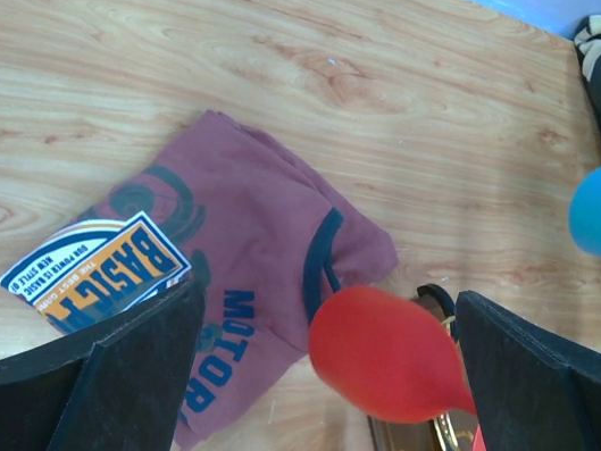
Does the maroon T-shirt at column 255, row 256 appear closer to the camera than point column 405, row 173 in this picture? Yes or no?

yes

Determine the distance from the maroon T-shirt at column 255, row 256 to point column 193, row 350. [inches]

9.8 inches

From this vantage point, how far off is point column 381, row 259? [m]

0.450 meters

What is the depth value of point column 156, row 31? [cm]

41.7 centimeters

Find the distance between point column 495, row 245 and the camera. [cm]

52.6 centimeters

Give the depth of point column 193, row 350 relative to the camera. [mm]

143 millimeters

